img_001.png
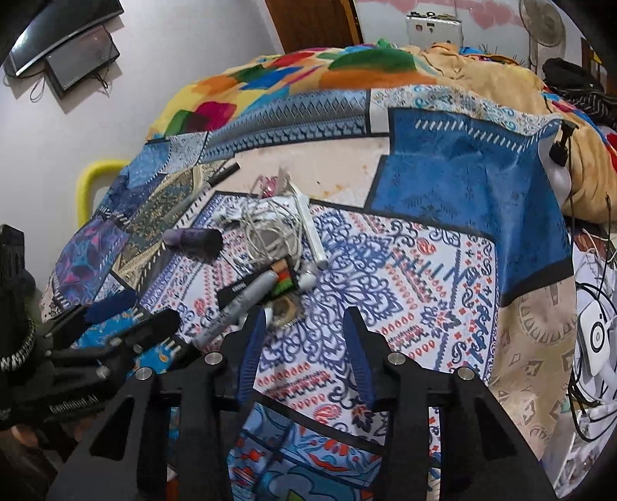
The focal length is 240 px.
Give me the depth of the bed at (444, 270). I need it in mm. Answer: 152mm.
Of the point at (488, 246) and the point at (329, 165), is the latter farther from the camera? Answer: Yes.
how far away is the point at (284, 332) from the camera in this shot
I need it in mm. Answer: 163mm.
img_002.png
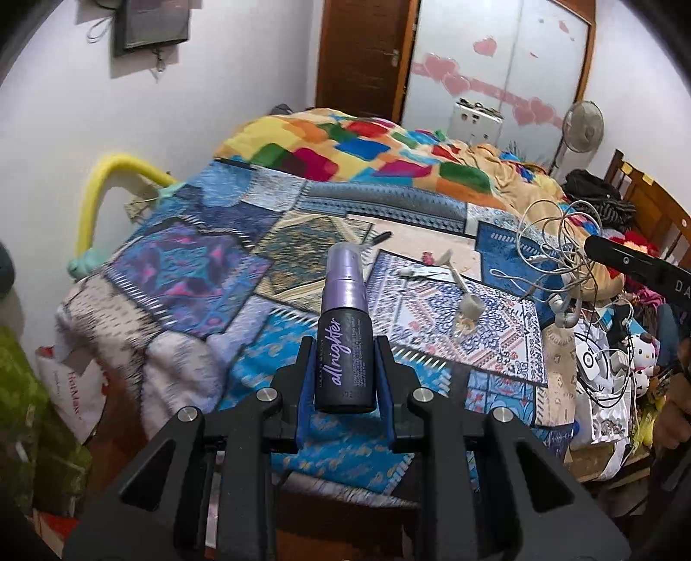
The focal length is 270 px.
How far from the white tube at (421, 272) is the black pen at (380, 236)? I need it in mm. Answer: 101mm.
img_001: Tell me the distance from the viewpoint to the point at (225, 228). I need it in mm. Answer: 240mm.
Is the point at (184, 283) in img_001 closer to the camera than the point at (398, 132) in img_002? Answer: Yes.
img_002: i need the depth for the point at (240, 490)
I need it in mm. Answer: 40mm.
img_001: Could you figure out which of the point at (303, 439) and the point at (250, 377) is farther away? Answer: The point at (303, 439).
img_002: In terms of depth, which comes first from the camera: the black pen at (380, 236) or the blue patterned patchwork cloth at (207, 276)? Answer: The blue patterned patchwork cloth.
